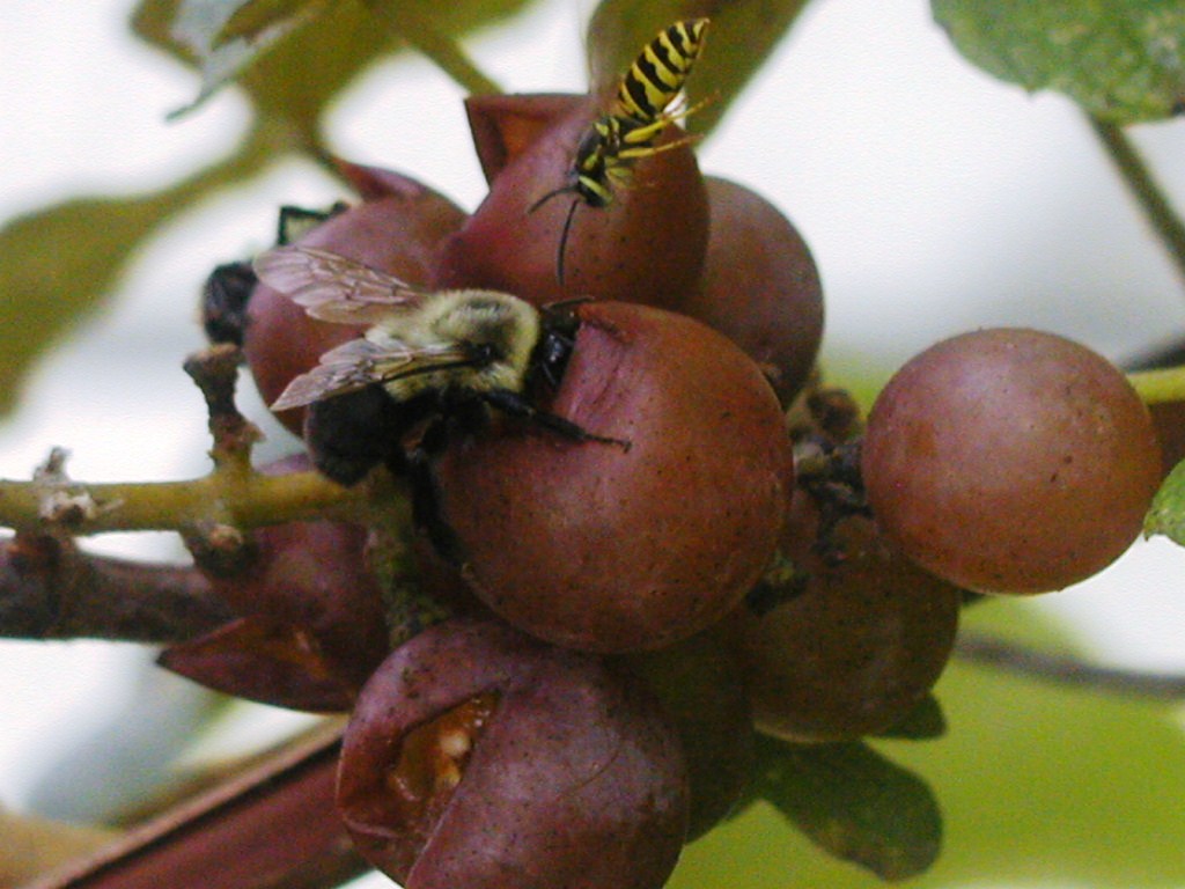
the green leaf at x=852, y=803 behind the purple-brown fruit at x=628, y=499 (depth) = 38 mm
depth at the bumblebee at x=413, y=372 = 133 mm
the bumblebee at x=413, y=372 to the spot at x=1038, y=514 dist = 34 mm
measured depth of the spot at x=1174, y=0 = 160 mm
line length the purple-brown fruit at x=628, y=499 to the spot at x=492, y=718 = 15 mm
